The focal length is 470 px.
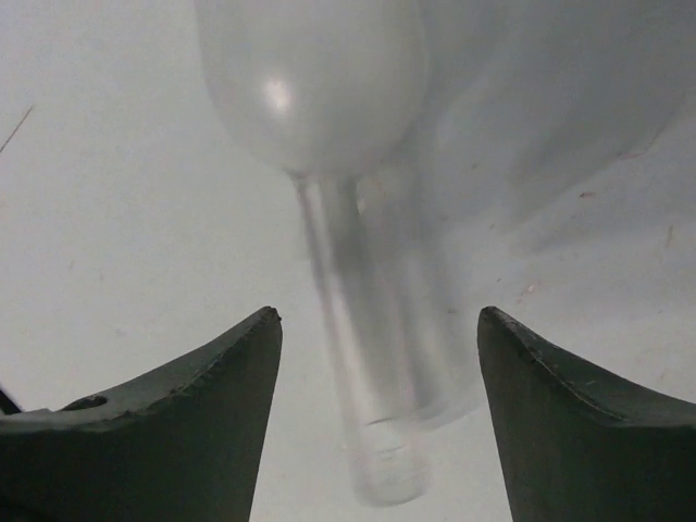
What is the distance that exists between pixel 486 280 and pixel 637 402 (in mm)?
98

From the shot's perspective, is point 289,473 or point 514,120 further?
point 289,473

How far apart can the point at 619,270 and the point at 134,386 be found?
164mm

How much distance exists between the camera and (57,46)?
14.4 cm

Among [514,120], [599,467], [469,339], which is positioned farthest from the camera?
[469,339]

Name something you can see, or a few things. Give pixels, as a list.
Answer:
- clear scoop (349, 109)

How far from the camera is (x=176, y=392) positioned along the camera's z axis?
8.6cm

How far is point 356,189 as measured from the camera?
158mm

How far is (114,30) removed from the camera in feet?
0.468

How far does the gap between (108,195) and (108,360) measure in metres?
0.062

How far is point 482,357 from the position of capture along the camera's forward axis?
0.140m

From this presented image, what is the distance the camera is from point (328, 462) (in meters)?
0.193

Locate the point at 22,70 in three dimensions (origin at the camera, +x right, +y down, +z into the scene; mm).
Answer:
(-97, -57, 146)

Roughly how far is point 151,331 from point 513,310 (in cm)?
13.3

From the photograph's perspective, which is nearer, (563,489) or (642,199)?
(563,489)

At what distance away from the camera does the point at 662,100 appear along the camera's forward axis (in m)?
0.150

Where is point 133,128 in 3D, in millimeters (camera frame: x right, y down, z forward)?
(-67, -42, 151)

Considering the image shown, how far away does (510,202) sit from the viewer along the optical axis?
0.160m
